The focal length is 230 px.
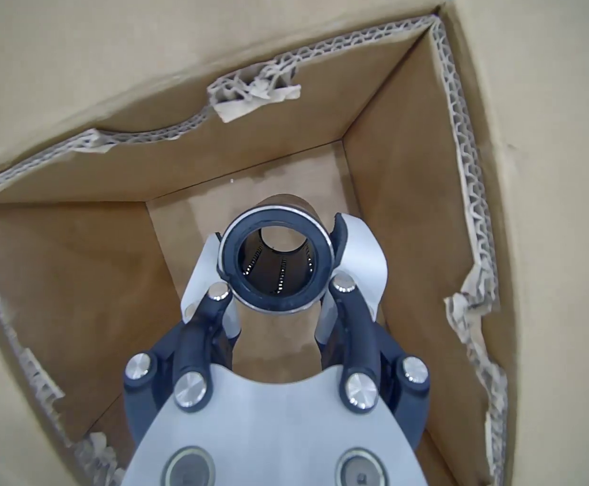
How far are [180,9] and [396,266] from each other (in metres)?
0.192

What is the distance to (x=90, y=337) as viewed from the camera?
0.459 ft

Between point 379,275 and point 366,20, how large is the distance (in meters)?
0.093

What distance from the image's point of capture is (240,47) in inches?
2.81

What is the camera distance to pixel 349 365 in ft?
0.212

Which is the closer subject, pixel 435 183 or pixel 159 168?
pixel 435 183

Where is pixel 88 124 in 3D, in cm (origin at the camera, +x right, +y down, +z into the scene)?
(-8.0, -4.6, 7.8)

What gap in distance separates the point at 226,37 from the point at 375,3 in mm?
53

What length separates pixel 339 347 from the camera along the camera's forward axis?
0.247 ft

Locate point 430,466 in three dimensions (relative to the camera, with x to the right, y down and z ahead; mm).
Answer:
(114, 187, 180)

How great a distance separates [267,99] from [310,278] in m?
0.075

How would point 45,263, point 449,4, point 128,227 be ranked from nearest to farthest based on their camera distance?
1. point 449,4
2. point 45,263
3. point 128,227

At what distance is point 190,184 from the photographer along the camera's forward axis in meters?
0.218

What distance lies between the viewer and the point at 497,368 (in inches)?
3.95

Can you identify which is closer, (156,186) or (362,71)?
(362,71)

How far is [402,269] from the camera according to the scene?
0.559 ft

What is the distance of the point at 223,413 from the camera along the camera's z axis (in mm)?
55
